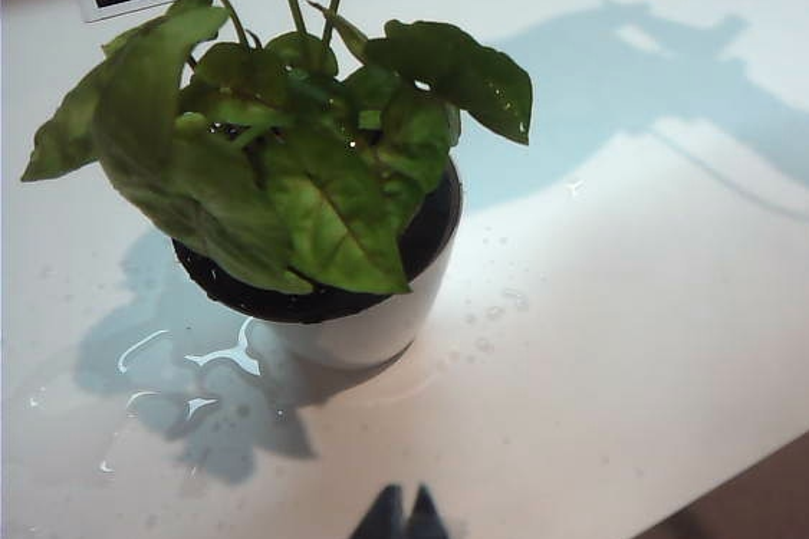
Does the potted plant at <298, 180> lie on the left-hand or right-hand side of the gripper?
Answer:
Easy: left.
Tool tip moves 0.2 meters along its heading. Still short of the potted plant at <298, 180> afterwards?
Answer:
no
